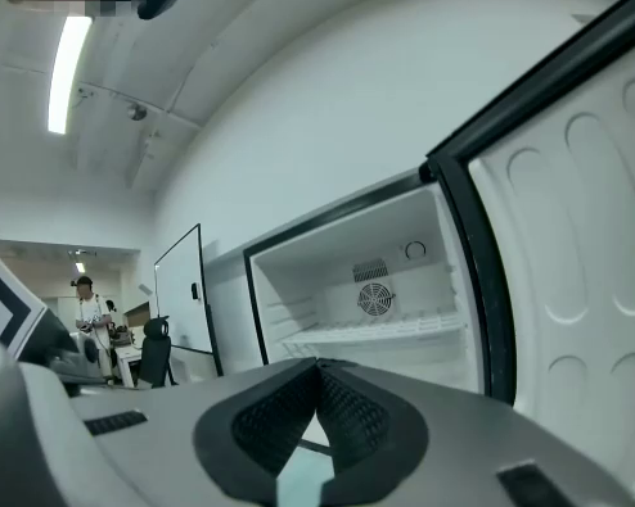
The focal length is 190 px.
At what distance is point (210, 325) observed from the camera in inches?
43.01

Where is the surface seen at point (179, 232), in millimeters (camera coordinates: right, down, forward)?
(-1430, -225, 1764)

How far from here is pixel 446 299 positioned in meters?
0.37

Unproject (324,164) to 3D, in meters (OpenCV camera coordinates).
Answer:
(0.034, -0.424, 0.886)

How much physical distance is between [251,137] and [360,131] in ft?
2.69

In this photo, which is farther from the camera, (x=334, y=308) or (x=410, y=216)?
(x=334, y=308)

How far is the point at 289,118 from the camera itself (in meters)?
1.04

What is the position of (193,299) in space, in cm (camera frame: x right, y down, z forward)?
(-82.9, 30.4, 114.6)

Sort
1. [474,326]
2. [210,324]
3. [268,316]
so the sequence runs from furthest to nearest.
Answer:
[210,324] > [268,316] > [474,326]

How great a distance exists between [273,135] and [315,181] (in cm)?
51.2

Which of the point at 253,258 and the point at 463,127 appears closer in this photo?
the point at 463,127

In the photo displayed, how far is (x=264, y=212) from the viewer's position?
1.07 metres

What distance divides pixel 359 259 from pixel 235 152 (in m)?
1.34

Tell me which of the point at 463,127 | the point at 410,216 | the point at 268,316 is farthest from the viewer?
the point at 268,316

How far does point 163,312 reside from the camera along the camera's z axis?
159.7cm

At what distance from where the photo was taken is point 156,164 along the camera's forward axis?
2.08 meters

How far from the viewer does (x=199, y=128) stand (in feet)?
5.78

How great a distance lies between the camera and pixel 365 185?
2.548 feet

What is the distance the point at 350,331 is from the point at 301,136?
3.350 feet

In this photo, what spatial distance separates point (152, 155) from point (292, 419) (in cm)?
309.6

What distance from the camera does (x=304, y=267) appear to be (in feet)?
1.73

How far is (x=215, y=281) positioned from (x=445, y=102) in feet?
6.36
